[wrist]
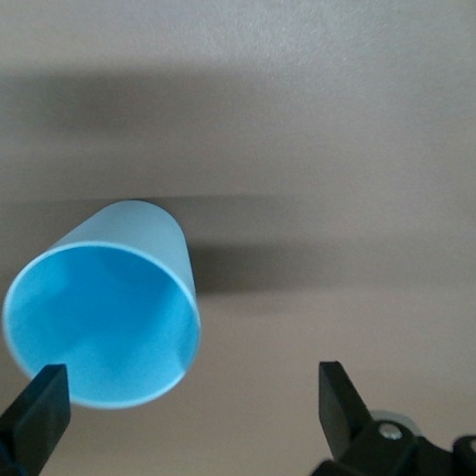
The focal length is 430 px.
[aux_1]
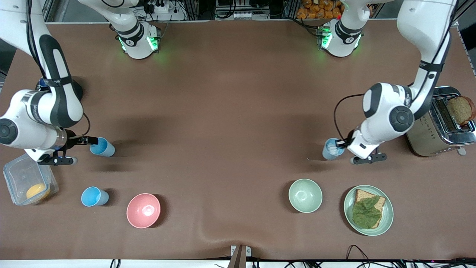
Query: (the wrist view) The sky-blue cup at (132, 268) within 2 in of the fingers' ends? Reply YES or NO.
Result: NO
